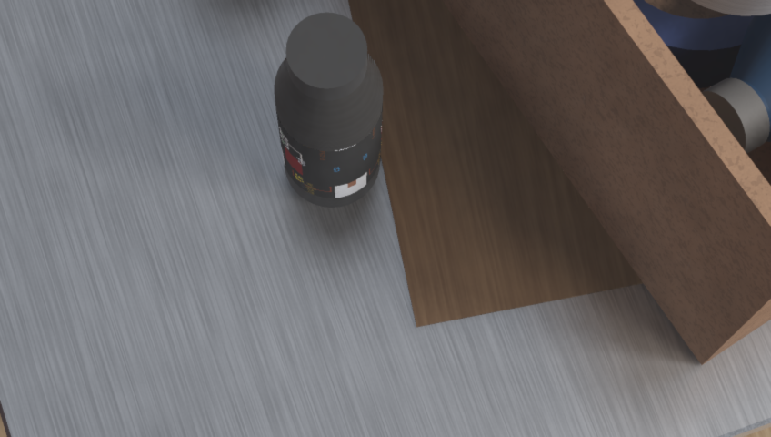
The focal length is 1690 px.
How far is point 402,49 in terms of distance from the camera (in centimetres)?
76.1

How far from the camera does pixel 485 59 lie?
758 mm

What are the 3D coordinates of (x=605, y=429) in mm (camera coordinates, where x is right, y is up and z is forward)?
(94, -90, 717)

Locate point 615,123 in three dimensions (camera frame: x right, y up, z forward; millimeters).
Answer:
(88, 37, 648)

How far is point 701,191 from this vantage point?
605 millimetres

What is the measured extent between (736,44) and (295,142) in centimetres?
19.3

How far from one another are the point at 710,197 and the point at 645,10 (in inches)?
5.48

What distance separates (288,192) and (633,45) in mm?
211

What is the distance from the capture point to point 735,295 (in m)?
0.635

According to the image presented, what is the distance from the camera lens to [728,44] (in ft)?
2.328

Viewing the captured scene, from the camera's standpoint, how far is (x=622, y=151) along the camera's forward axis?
65.9 cm

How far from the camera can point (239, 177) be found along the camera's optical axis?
74.5cm

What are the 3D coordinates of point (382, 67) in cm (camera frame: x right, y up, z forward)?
(-0.1, 6.8, 75.9)

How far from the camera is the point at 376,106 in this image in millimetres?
655

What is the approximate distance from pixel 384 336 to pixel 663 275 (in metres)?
0.122

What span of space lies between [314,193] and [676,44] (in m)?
0.166

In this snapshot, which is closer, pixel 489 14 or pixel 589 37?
pixel 589 37

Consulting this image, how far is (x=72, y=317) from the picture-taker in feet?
2.385

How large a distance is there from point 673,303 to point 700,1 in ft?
0.430

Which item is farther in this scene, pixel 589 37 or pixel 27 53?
pixel 27 53
